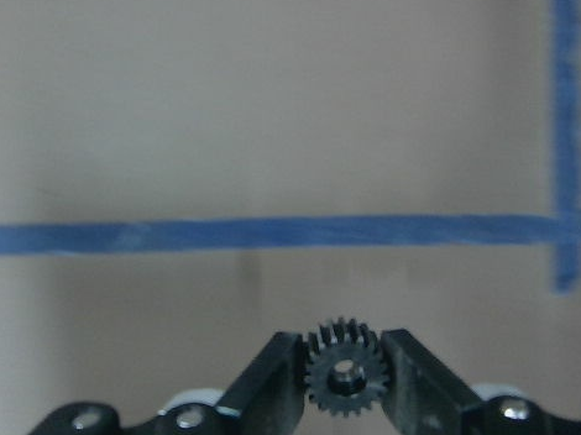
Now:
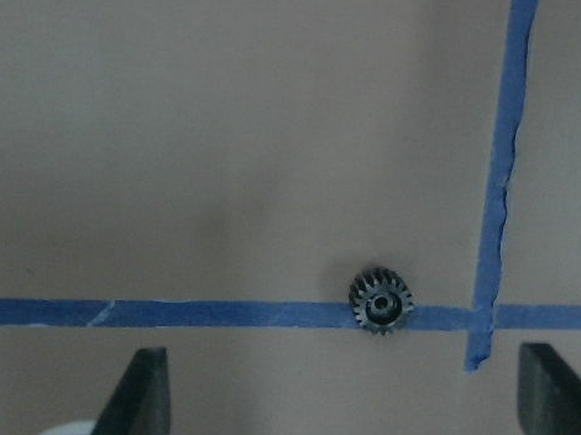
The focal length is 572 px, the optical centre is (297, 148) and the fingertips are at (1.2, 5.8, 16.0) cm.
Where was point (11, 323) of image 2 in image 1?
[40, 253]
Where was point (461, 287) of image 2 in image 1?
[540, 191]
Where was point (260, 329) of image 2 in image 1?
[304, 248]
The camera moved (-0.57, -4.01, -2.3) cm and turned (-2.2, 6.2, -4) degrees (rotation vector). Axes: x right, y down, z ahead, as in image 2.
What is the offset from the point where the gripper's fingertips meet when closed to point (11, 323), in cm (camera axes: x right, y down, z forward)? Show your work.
Match in image 1: (40, 253)
Lens distortion: small
With the camera's turn undone = (40, 253) rotated by (2.2, -6.2, 4) degrees = (-43, 215)
Parallax in y = 215 − 323 = -108 px
Pixels from centre = 215 − 148 = 67 px
Depth = (focal length × move down − pixels from centre × move ahead) ÷ parallax = (572 × (-4.01) − 67 × (-2.3)) ÷ (-108) = (-2293.72 − (-154.1)) ÷ (-108) = -2139.62 ÷ (-108) = 19.8 cm
Right of the camera = (x − centre x) × depth ÷ focal length = (11 − 297) × 19.8 ÷ 572 = -9.9 cm
Down from the camera = (y − centre y) × depth ÷ focal length = (323 − 148) × 19.8 ÷ 572 = 6.1 cm
From the fingertips = (right, down, depth) − fingertips = (-9.9, 6.1, 19.8) − (1.2, 5.8, 16.0) = (-11.1, 0.3, 3.8) cm
If I closed now, would that point be between the fingertips? no
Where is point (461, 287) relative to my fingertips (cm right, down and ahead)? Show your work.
Match in image 1: (540, 191)
Lens distortion: small
With the camera's turn undone = (540, 191) rotated by (2.2, -6.2, 4) degrees = (467, 182)
Parallax in y = 182 − 287 = -105 px
Pixels from centre = 182 − 148 = 34 px
Depth = (focal length × move down − pixels from centre × move ahead) ÷ parallax = (572 × (-4.01) − 34 × (-2.3)) ÷ (-105) = (-2293.72 − (-78.2)) ÷ (-105) = -2215.52 ÷ (-105) = 21.1 cm
Right of the camera = (x − centre x) × depth ÷ focal length = (461 − 297) × 21.1 ÷ 572 = 6.0 cm
Down from the camera = (y − centre y) × depth ÷ focal length = (287 − 148) × 21.1 ÷ 572 = 5.1 cm
From the fingertips = (right, down, depth) − fingertips = (6.0, 5.1, 21.1) − (1.2, 5.8, 16.0) = (4.8, -0.7, 5.1) cm
If I closed now, would that point be between the fingertips? no
